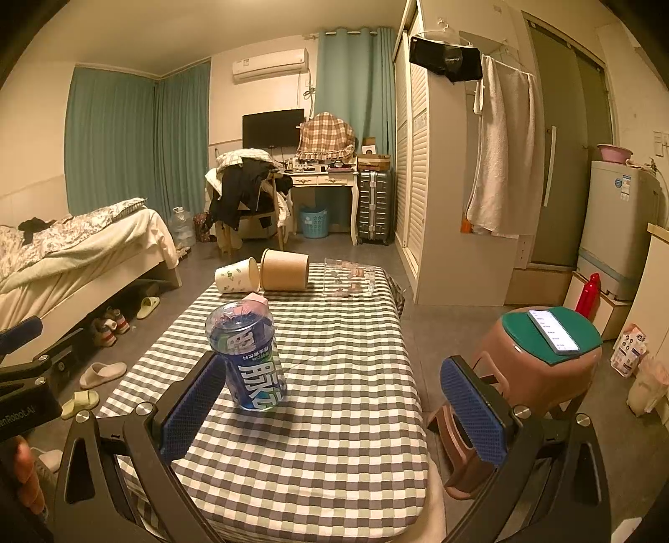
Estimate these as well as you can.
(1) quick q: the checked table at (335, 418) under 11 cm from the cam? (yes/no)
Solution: no
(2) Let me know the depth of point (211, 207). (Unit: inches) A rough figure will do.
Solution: That's 75 in.
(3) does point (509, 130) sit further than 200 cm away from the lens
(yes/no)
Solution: no
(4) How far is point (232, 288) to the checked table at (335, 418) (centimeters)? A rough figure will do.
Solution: About 34 cm, straight-line.
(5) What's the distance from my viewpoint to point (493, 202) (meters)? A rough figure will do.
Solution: Roughly 1.09 m from the viewpoint.
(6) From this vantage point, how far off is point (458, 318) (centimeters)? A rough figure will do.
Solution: About 132 cm.
